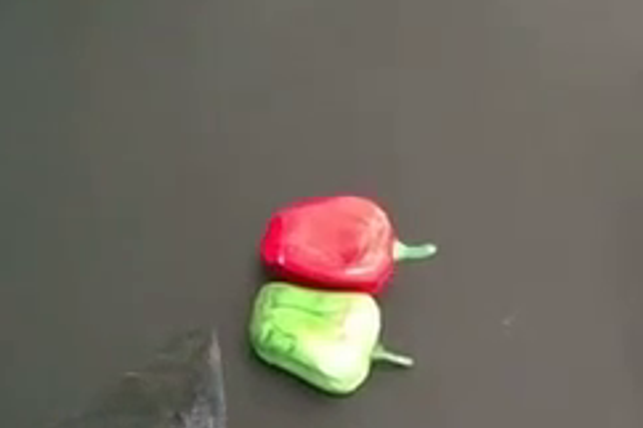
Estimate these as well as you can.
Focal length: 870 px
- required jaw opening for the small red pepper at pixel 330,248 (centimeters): 2.7
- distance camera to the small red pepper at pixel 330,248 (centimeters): 25.0
